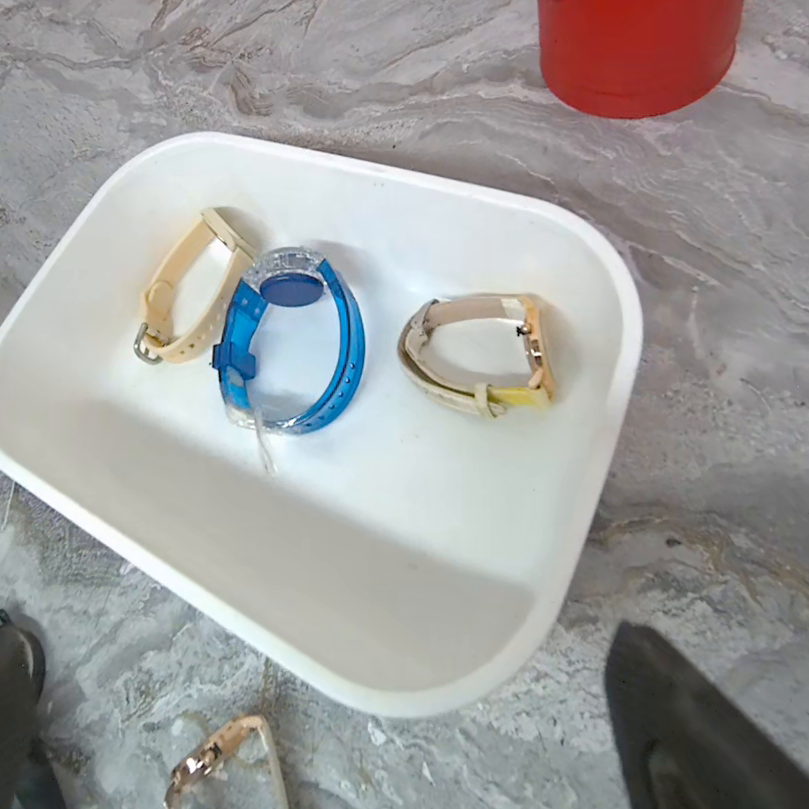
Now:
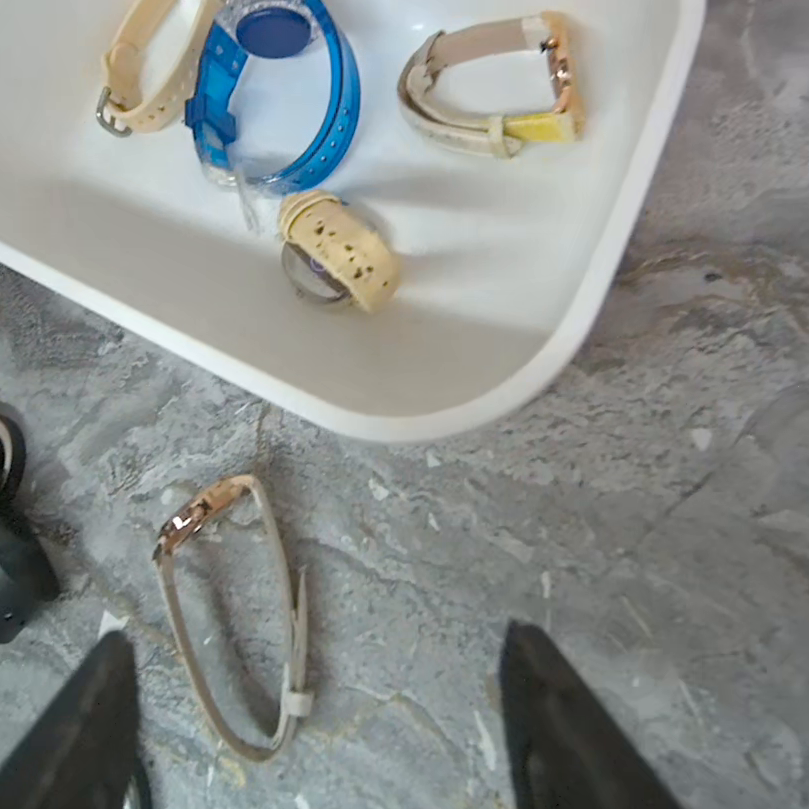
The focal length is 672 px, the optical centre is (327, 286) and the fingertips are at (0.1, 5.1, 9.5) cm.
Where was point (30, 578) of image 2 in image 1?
[41, 807]
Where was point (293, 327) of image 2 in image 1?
[298, 577]
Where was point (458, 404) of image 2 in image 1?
[443, 683]
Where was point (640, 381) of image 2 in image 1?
[612, 640]
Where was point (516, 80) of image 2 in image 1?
[499, 344]
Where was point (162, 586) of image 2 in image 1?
out of view
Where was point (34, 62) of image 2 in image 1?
[84, 301]
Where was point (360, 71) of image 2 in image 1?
[365, 327]
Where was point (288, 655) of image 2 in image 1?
out of view
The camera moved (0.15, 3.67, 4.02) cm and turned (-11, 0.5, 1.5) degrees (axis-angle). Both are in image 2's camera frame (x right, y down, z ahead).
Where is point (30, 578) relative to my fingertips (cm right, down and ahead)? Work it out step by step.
Match in image 1: (41, 807)
Lens distortion: small, but non-square pixels can throw off triangulation
Depth ~ 23.4 cm
Right of the camera ~ -10.3 cm
Down from the camera ~ 9.5 cm
Offset = (right, down, depth) - fingertips = (-10.3, 9.5, 23.4) - (0.1, 5.1, 9.5) = (-10.4, 4.4, 13.9) cm
Would the fingertips close on that exact spot? no
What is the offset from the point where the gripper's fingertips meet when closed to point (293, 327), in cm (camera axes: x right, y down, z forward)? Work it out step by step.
Match in image 1: (298, 577)
Lens distortion: small, but non-square pixels can throw off triangulation
Depth ~ 24.4 cm
Right of the camera = (x - centre x) * depth / focal length = (293 - 327) * 24.4 / 672 = -1.2 cm
Down from the camera = (y - centre y) * depth / focal length = (327 - 286) * 24.4 / 672 = 1.5 cm
Offset = (right, down, depth) - fingertips = (-1.2, 1.5, 24.4) - (0.1, 5.1, 9.5) = (-1.3, -3.6, 14.9) cm
Would the fingertips close on that exact spot? no
